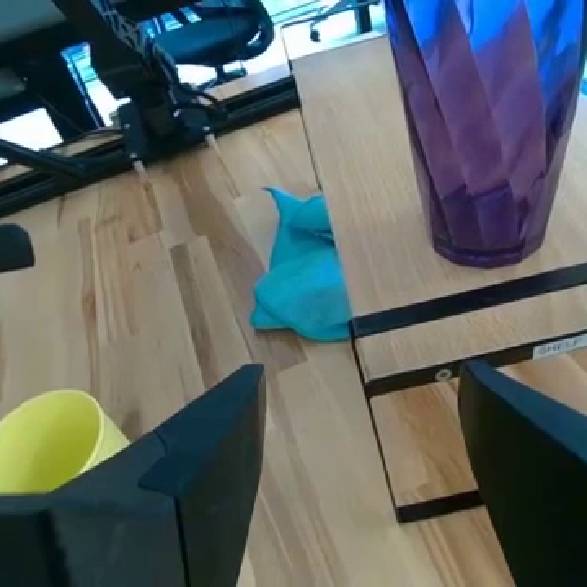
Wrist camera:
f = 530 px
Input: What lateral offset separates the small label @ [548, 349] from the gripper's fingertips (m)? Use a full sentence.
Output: Laterally, the small label @ [548, 349] lies away from the gripper tips by 0.094 m to the right.
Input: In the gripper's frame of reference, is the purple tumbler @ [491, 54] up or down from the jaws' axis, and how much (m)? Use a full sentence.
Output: The up/down offset of the purple tumbler @ [491, 54] from the tool axis, in the end effector's frame, is 0.070 m up.
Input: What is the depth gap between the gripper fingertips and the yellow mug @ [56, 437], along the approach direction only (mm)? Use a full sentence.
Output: Projected onto the approach axis, the distance from the fingertips to the yellow mug @ [56, 437] comes to 209 mm.
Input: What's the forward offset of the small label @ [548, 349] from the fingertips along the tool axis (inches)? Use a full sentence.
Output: Only counting the approach direction, the small label @ [548, 349] is forward of the fingertip plane by 4.7 in.
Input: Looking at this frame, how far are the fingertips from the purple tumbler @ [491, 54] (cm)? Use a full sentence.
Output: Measured at the fingertips, my distance to the purple tumbler @ [491, 54] is 14.5 cm.
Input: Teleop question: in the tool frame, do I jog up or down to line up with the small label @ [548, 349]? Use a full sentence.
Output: To aim directly at the small label @ [548, 349], the end effector must shift, in its own frame, down.
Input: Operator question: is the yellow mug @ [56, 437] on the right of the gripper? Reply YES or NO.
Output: NO.
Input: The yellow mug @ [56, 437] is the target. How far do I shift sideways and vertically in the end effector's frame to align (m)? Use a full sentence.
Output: The alignment correction needed for the yellow mug @ [56, 437] in the gripper frame is 0.191 m to the left and 0.164 m down.
